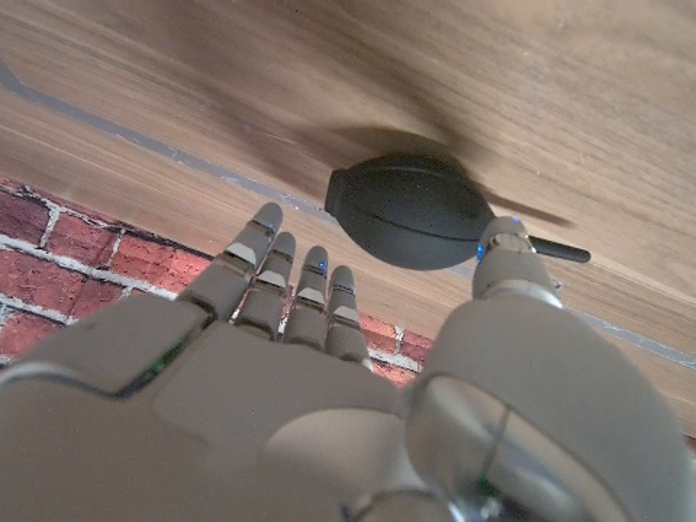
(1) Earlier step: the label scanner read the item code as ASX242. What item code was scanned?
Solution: The scanned item code was ASX242.
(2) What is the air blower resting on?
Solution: A wood-grain surface
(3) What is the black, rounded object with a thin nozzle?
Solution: A rubber air blower
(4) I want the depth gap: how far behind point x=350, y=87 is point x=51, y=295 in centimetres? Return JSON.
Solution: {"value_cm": 29}
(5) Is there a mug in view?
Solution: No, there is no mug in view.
